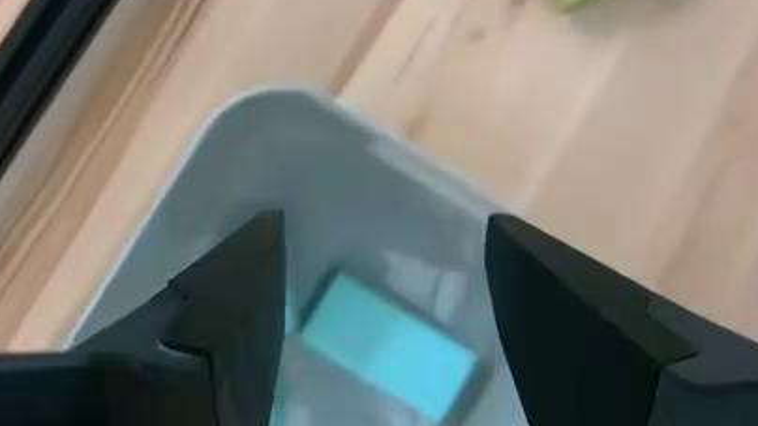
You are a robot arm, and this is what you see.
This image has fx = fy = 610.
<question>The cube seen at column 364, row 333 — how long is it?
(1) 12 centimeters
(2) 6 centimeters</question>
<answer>2</answer>
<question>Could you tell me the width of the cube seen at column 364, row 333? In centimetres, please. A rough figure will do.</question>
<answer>3 centimeters</answer>
